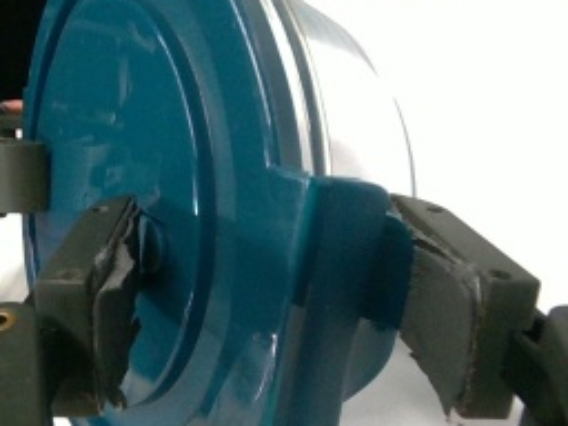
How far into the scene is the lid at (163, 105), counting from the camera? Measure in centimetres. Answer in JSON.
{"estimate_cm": 9.6}

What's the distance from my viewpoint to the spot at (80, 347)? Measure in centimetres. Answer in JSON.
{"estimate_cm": 7.0}

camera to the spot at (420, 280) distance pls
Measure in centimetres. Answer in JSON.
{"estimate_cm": 8.7}

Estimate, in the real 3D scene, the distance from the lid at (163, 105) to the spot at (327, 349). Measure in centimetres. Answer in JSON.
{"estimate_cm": 5.7}

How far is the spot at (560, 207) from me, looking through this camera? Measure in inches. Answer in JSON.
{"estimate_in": 5.7}

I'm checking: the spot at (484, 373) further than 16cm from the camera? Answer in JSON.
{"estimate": false}

